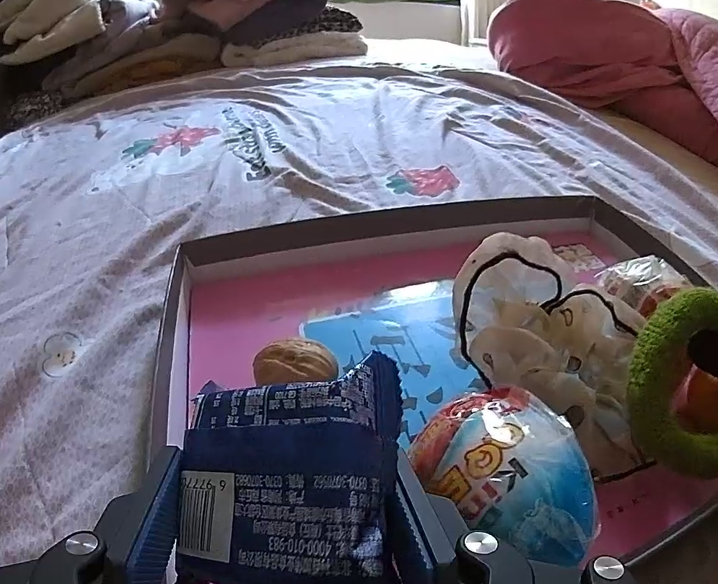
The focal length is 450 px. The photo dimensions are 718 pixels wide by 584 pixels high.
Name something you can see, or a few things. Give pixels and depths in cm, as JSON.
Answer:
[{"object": "shallow pink tray", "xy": [178, 310], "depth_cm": 21.2}, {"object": "blue snack packet", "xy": [294, 490], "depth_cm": 9.2}, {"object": "white drawstring pouch", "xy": [524, 317], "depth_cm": 15.9}, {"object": "walnut", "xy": [294, 362], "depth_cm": 17.1}]

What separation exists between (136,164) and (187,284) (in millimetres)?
259

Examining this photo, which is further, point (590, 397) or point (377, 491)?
point (590, 397)

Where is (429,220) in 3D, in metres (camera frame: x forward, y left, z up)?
(0.284, -0.046, 0.046)

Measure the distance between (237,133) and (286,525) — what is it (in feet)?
1.533

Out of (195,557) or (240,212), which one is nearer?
(195,557)

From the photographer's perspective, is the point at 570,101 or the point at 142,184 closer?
the point at 142,184

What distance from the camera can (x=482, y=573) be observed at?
0.220ft

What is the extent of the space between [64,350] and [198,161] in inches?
10.52

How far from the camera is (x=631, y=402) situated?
138 mm

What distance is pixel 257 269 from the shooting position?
0.858ft

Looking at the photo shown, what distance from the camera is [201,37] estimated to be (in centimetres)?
98.6

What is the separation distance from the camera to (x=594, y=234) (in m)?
0.306

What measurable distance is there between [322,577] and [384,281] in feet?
0.624

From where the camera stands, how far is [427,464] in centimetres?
11.3

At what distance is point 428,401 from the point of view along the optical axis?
186 mm

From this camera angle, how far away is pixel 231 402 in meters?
0.109

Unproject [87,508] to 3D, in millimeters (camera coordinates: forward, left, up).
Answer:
(134, 103, -83)
